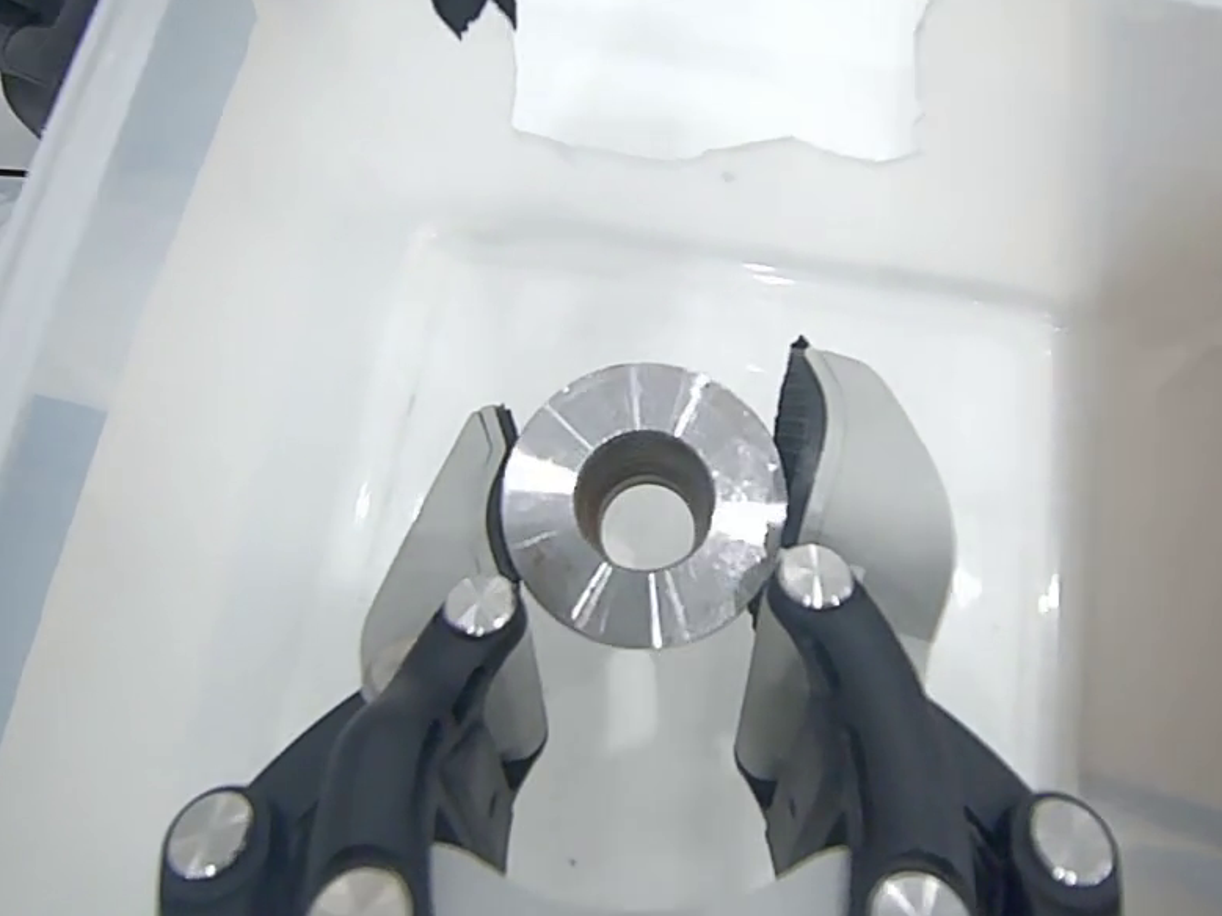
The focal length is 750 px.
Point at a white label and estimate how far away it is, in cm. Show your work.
Position in the image: (711, 74)
Edges: (517, 33), (916, 62)
Size in pixels = √((916 − 517)² + (62 − 33)²) = 400 px
Actual size ≈ 7.0 cm
Depth = focal length × actual size / size in pixels = 750 × 7.0 / 400 = 13.1 cm
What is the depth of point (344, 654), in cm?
17.0
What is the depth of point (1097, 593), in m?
0.168
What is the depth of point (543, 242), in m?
0.195
